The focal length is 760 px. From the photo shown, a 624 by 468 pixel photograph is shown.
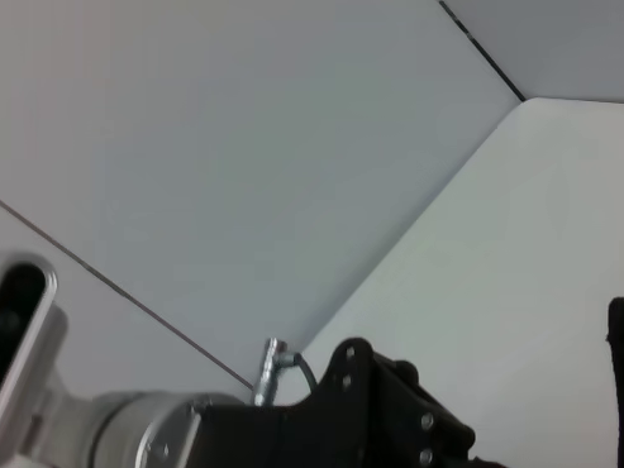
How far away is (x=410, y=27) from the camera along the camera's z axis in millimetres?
733

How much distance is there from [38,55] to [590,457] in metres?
0.51

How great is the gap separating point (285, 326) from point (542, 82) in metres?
0.34

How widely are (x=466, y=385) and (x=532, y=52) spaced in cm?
31.7

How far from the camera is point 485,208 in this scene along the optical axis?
688 millimetres

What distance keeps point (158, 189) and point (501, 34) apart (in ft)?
1.13

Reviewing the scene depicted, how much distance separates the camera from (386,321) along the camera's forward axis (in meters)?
0.68

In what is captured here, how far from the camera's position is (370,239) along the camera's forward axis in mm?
776

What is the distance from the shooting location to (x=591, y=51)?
61.0cm

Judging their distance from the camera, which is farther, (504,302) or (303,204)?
(303,204)

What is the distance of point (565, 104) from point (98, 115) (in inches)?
16.56

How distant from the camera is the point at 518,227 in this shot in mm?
631

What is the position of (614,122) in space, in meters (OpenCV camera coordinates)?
(0.252, -0.093, 0.631)

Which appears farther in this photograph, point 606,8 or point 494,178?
point 494,178

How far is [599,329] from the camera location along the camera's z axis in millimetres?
493

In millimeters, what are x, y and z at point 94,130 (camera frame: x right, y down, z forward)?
(-185, -88, 662)

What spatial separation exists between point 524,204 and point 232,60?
286 mm

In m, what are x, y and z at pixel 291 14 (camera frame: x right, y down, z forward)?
(-0.018, -0.199, 0.693)

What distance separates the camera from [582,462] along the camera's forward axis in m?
0.44

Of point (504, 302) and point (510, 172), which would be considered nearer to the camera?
point (504, 302)

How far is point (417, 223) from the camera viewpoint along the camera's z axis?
760 mm
